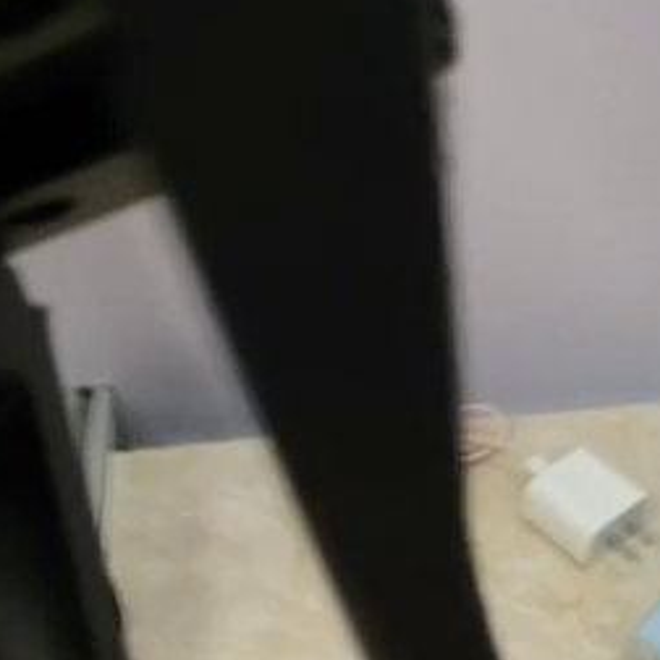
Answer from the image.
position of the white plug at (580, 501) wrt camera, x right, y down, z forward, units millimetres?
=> (125, 51, 610)
